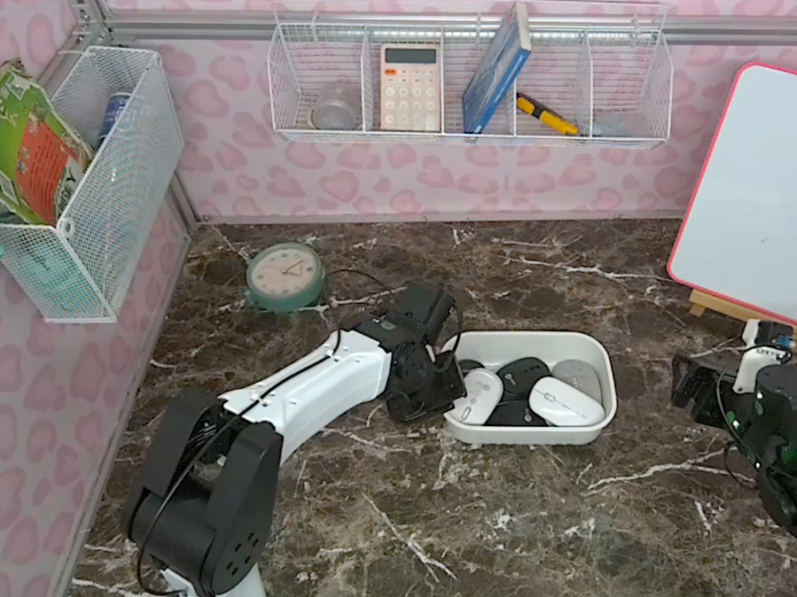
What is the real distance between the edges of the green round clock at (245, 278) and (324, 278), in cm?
13.4
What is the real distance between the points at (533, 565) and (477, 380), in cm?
25.3
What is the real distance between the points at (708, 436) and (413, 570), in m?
0.45
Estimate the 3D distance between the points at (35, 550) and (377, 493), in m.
0.44
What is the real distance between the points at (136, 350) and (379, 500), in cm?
51.1
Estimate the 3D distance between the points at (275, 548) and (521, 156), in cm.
73.0
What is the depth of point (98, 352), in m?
1.00
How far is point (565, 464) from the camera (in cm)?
92.9
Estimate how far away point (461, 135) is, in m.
0.99
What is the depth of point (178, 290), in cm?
114.3
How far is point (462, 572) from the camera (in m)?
0.84
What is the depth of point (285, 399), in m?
0.54
